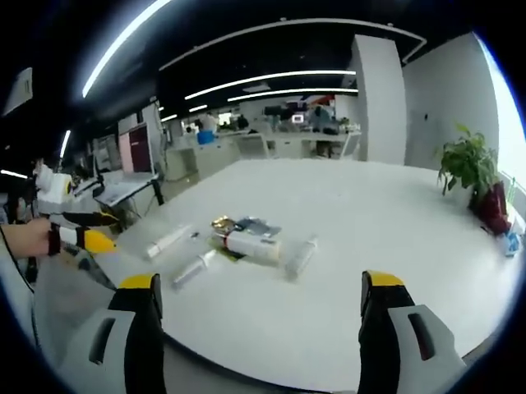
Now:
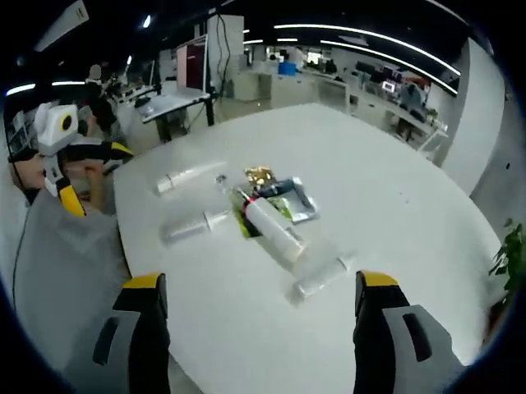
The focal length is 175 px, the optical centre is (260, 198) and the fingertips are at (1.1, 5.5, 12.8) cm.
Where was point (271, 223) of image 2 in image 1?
[249, 243]
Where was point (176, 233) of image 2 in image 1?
[180, 278]
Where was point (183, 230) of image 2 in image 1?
[185, 274]
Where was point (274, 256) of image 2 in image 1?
[260, 263]
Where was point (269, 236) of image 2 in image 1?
[252, 252]
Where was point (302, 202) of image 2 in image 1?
[262, 227]
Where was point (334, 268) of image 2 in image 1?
[306, 248]
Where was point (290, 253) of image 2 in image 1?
[271, 254]
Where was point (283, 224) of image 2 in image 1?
[257, 239]
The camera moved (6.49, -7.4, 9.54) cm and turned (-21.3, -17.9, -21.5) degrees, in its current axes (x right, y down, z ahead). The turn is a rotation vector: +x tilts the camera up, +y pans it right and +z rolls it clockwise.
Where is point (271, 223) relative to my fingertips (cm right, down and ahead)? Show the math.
Match in image 1: (249, 243)
Lens distortion: small
With the camera's turn undone = (249, 243) rotated by (21.3, 17.9, 21.5) degrees = (300, 181)
Disparity in y = 181 - 223 = -42 px
Pixels from centre = 181 - 198 = -17 px
Depth = (focal length × move down - pixels from centre × move ahead) / disparity = (175 × (-7.4) - (-17) × 9.54) / (-42) = (-1295 - (-162.18)) / (-42) = -1132.82 / (-42) = 27.0 cm
Right of the camera ≈ 1.9 cm
Down from the camera ≈ 4.0 cm
From the fingertips = (right, down, depth) - fingertips = (1.9, 4.0, 27.0) - (1.1, 5.5, 12.8) = (0.8, -1.5, 14.2) cm
Would the fingertips close on that exact spot? no
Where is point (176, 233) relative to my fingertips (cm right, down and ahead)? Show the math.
Match in image 1: (180, 278)
Lens distortion: too large to triangulate
Depth by eye ≈ 26.5 cm
Right of the camera ≈ -14.1 cm
Down from the camera ≈ 5.9 cm
From the fingertips = (right, down, depth) - fingertips = (-14.1, 5.9, 26.5) - (1.1, 5.5, 12.8) = (-15.2, 0.4, 13.7) cm
Would the fingertips close on that exact spot? no
